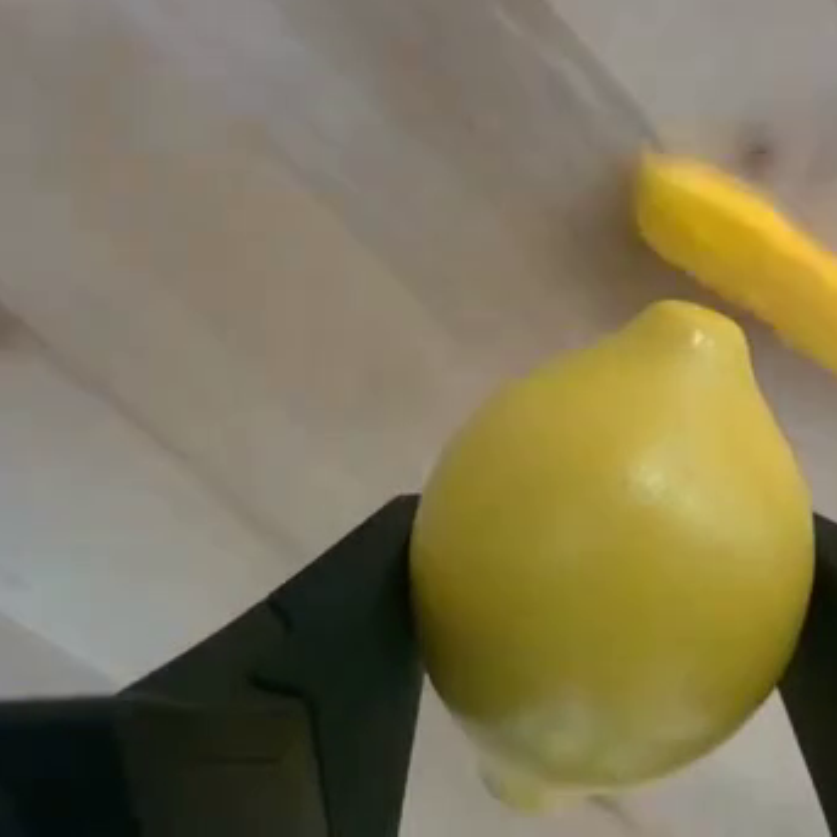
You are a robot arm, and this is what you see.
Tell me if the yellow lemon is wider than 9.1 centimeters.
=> No
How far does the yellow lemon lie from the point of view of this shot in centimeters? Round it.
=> 7
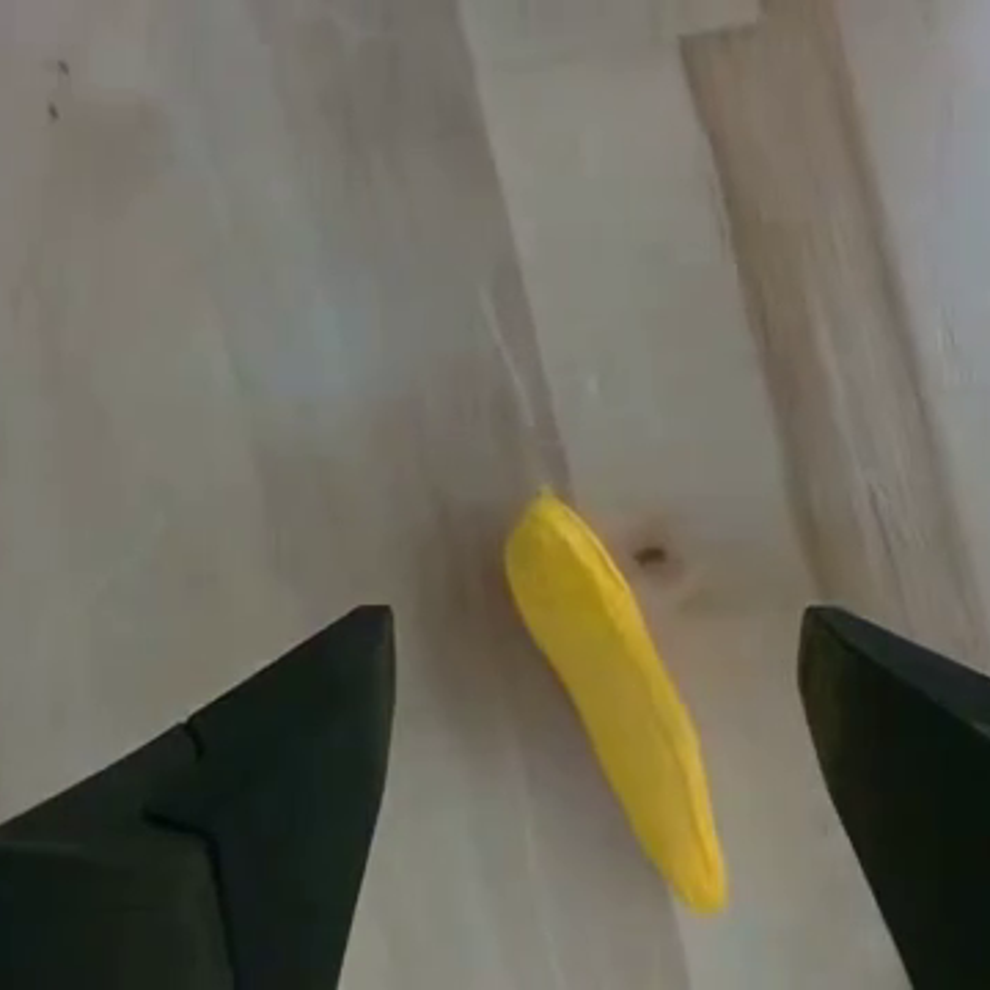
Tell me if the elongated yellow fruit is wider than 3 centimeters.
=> No
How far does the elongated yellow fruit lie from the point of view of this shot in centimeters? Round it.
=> 12
